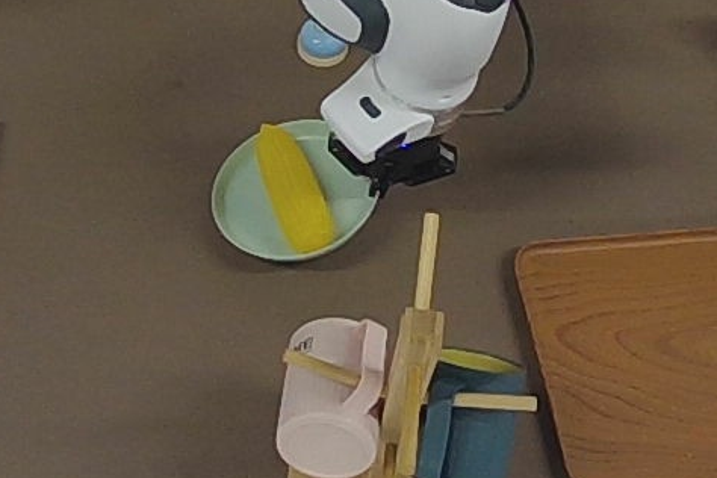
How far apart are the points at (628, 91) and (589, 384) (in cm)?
39.1
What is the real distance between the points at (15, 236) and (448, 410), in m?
0.536
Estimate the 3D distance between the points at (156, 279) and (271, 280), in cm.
12.0
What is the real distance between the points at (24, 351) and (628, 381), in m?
0.595
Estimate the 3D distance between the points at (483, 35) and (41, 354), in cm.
53.9
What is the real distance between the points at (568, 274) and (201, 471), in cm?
42.3
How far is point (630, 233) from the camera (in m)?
0.999
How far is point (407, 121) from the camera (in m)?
0.770
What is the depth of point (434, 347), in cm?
58.3
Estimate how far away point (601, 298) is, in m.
0.961
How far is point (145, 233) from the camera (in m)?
1.005
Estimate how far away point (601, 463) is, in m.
0.860
